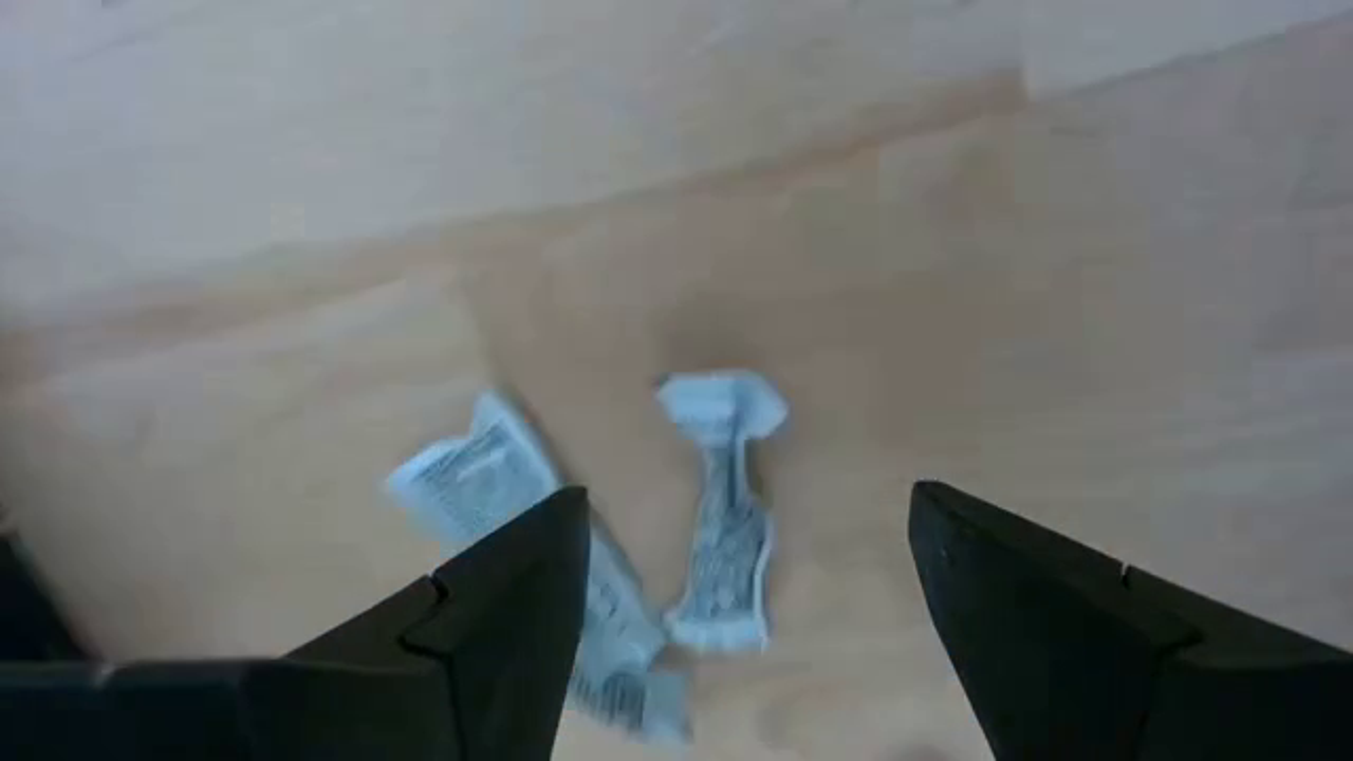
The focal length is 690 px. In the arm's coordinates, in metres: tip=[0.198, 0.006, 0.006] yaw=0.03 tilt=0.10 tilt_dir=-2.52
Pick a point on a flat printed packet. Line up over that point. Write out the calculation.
Flat printed packet: at (491, 487)
Where the gripper would land: (746, 468)
Error right in the image ≈ -0.048 m
Error up in the image ≈ -0.008 m
Image right, in the arm's axes = (cos(yaw), sin(yaw)) = (cos(0.03), sin(0.03)) = (1.000, 0.030)
Image up, in the arm's axes = (-sin(yaw), cos(yaw)) = (-0.030, 1.000)
Move = error right × image right + error up × image up = -0.048 × (1.000, 0.030) + (-0.008) × (-0.030, 1.000) = (-0.048, -0.009) m
Goal = tip + move = (0.198, 0.006) + (-0.048, -0.009) = (0.150, -0.003) m
Distance to move = √((-0.048)² + (-0.009)²) = 0.049 m
Lined up already (within 0.02 m)? 0.049 ≥ 0.02, so no
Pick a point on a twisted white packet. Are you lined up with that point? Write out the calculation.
Twisted white packet: at (719, 508)
Where the gripper would land: (746, 468)
Error right in the image ≈ -0.005 m
Error up in the image ≈ -0.009 m
Image right, in the arm's axes = (cos(yaw), sin(yaw)) = (cos(0.03), sin(0.03)) = (1.000, 0.030)
Image up, in the arm's axes = (-sin(yaw), cos(yaw)) = (-0.030, 1.000)
Move = error right × image right + error up × image up = -0.005 × (1.000, 0.030) + (-0.009) × (-0.030, 1.000) = (-0.005, -0.009) m
Goal = tip + move = (0.198, 0.006) + (-0.005, -0.009) = (0.193, -0.003) m
Distance to move = √((-0.005)² + (-0.009)²) = 0.010 m
Lined up (within 0.02 m)? 0.010 < 0.02, so yes
